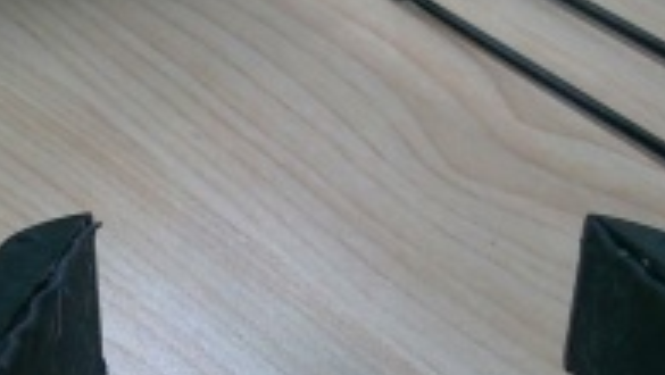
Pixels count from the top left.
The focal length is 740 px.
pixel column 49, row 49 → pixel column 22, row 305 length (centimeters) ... 14
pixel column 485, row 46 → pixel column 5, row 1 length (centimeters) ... 14
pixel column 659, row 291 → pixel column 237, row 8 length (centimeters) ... 15
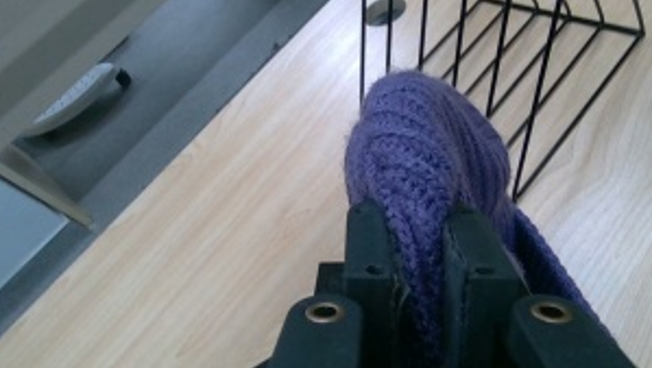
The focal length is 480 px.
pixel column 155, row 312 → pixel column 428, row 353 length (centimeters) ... 37
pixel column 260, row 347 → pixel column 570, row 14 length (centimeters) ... 39
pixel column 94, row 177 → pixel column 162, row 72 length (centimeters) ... 47
